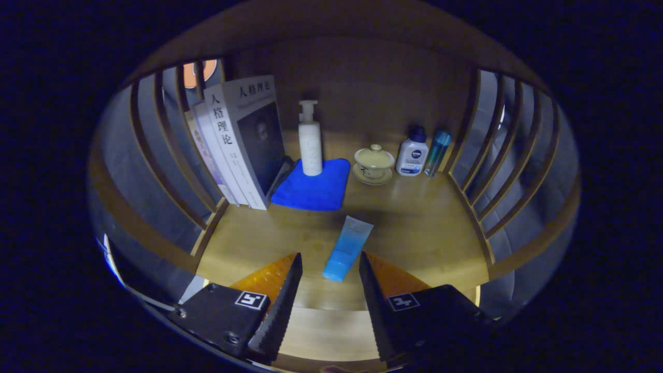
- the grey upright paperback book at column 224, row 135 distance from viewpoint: 0.182 m
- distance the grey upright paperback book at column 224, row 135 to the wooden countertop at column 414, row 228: 0.349 m
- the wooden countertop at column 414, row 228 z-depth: 0.265 m
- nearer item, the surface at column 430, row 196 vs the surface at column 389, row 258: The surface at column 389, row 258
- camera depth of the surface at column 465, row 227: 0.252 m
